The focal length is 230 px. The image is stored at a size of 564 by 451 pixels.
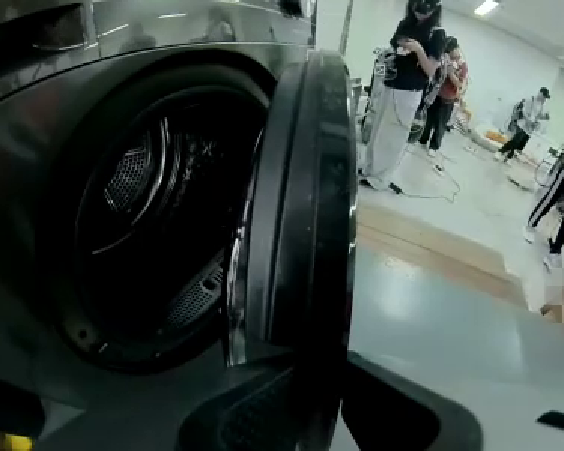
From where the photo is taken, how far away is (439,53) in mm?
1073

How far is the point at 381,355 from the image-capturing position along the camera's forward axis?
1.975ft

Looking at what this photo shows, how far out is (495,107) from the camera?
3232 mm

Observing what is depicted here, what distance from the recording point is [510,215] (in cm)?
174.7

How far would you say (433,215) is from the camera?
1.620m

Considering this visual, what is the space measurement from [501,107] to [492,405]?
5.614 m

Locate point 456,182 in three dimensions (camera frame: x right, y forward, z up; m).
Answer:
(1.974, 2.143, 0.542)

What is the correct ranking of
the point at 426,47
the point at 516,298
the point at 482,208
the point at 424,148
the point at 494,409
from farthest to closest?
the point at 424,148 → the point at 482,208 → the point at 426,47 → the point at 516,298 → the point at 494,409

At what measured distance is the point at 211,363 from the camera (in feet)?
1.374

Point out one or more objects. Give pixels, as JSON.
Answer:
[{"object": "drum", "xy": [143, 211]}]

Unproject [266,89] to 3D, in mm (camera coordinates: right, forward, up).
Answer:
(-23, 273, 173)

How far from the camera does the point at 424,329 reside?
64.8cm

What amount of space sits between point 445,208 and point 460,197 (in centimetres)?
43.0

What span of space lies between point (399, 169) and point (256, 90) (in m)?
2.383

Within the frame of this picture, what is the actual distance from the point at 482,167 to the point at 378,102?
2.569 m

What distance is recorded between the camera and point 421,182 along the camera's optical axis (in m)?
2.044

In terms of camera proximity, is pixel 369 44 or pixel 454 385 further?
pixel 369 44

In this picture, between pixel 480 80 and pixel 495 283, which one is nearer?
pixel 495 283
